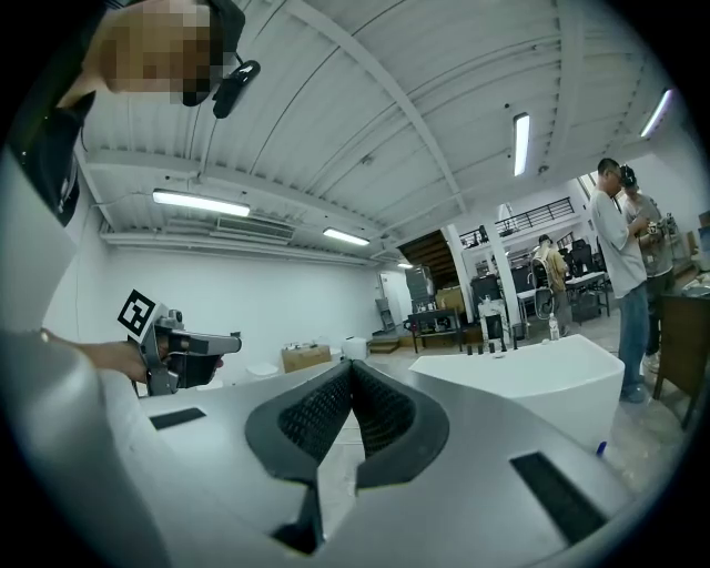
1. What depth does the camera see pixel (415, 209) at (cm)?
306
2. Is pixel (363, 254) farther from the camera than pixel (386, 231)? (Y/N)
Y
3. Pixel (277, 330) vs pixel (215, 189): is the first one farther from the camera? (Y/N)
Y
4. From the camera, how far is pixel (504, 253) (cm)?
258
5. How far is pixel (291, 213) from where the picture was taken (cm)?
257
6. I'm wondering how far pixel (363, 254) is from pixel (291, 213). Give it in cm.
289
